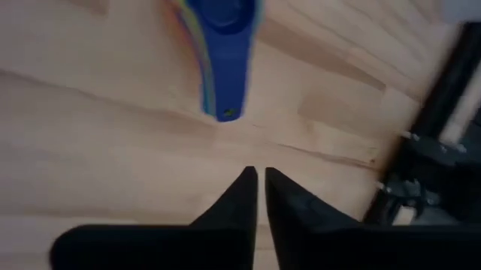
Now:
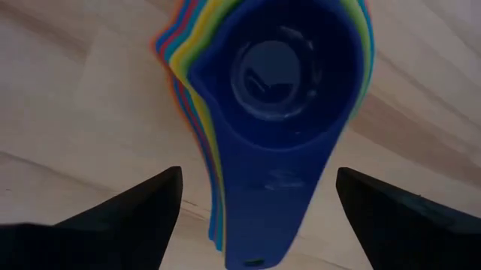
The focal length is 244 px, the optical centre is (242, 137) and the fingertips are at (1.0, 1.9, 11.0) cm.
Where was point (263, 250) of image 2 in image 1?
[230, 100]
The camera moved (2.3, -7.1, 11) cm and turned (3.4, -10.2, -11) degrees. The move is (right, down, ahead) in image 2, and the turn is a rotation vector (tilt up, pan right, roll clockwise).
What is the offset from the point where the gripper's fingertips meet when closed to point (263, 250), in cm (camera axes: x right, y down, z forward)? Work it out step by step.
Same point in image 1: (230, 100)
Lens distortion: small
With the camera's turn undone = (230, 100) rotated by (-3.4, 10.2, 11) degrees = (279, 117)
Shift in y = 117 − 250 = -133 px
Pixels from centre = 117 − 137 = -20 px
Depth = (focal length × move down − pixels from centre × move ahead) ÷ shift = (244 × (-7.1) − (-20) × 11) ÷ (-133) = (-1732.4 − (-220)) ÷ (-133) = -1512.4 ÷ (-133) = 11.4 cm
Right of the camera = (x − centre x) × depth ÷ focal length = (263 − 242) × 11.4 ÷ 244 = 1.0 cm
Down from the camera = (y − centre y) × depth ÷ focal length = (250 − 137) × 11.4 ÷ 244 = 5.3 cm
From the fingertips = (right, down, depth) − fingertips = (1.0, 5.3, 11.4) − (1.0, 1.9, 11.0) = (0.0, 3.4, 0.4) cm
Would the fingertips close on that exact spot? no
